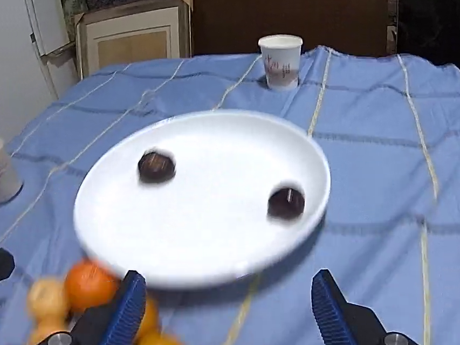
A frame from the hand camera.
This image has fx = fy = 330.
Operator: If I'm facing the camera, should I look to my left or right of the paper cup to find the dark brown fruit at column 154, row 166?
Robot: right
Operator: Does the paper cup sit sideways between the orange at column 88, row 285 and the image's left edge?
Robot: no
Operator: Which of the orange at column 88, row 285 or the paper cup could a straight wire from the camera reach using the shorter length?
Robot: the orange
